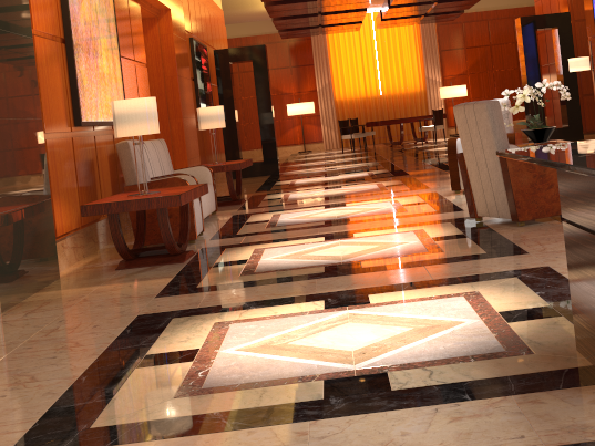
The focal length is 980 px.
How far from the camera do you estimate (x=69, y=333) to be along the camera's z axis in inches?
208

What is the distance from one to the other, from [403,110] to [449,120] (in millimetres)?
1458

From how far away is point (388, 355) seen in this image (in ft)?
12.9

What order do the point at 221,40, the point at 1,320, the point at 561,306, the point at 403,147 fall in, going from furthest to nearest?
the point at 403,147 > the point at 221,40 > the point at 1,320 > the point at 561,306

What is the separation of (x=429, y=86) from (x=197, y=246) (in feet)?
73.2

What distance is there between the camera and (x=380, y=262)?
6347mm

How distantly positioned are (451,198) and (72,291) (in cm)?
453

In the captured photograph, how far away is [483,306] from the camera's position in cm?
464

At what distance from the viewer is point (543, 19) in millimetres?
18346

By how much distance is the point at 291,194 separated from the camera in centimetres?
1328

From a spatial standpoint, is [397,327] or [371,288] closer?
[397,327]

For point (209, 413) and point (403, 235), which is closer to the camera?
point (209, 413)

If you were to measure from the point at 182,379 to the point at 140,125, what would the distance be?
3.74 meters

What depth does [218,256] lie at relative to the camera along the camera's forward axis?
7.68 meters

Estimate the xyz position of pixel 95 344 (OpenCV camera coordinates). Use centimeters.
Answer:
(-96, 58, 490)

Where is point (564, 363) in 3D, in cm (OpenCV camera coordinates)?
(95, 50, 350)

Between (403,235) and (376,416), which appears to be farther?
(403,235)

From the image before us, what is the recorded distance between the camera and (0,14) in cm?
663

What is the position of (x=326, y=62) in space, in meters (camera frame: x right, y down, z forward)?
(0.87, -4.92, 29.83)

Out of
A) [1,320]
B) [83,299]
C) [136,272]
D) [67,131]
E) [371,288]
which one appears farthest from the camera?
[67,131]

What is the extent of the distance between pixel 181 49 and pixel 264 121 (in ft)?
14.7

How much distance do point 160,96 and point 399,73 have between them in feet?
55.8

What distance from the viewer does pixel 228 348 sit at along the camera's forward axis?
4.45 m
